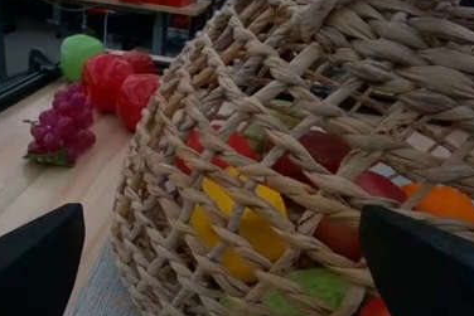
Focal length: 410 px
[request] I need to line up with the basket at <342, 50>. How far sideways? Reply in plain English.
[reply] The lateral offset of the basket at <342, 50> from the gripper fingertips is 4.4cm to the right.
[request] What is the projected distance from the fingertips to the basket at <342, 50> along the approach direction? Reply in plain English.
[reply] Moving straight along its axis, the tool tip reaches the level of the basket at <342, 50> after 5.5cm.
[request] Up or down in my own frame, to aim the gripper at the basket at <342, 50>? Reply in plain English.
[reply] In the gripper frame, the vertical direction toward the basket at <342, 50> is up.
